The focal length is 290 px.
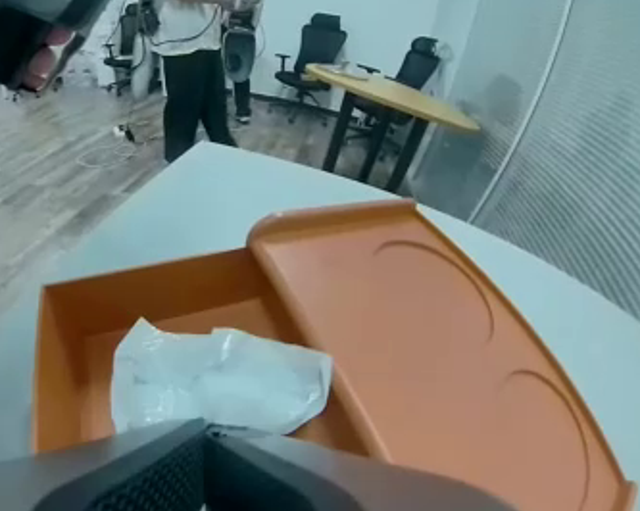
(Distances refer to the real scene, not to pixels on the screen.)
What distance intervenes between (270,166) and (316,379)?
0.337 metres

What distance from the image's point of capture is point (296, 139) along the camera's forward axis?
2726 mm

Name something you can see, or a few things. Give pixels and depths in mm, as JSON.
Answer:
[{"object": "round table", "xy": [385, 98], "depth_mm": 1241}, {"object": "tissue", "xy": [218, 377], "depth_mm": 113}, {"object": "lid", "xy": [435, 348], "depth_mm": 149}]

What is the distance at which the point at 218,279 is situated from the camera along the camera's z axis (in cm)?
17.2

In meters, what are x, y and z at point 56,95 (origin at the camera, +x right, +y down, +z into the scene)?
(-3.321, -2.366, 2.578)

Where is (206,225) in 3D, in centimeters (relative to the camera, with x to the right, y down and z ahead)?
(-10.8, -3.1, 26.8)

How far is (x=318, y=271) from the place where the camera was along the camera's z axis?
16.1 centimetres

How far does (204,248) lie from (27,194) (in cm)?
195.5

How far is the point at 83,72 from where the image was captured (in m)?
2.891

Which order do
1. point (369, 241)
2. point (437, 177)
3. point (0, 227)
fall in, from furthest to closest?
point (437, 177) → point (0, 227) → point (369, 241)

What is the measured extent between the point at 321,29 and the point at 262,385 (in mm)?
3597

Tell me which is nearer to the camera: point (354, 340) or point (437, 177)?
point (354, 340)

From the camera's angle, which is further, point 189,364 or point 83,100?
point 83,100

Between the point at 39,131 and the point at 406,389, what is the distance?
10.909 ft

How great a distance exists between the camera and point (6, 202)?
3.517 ft

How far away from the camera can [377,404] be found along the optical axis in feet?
0.379

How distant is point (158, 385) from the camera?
10.4 centimetres

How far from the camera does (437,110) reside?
4.747ft
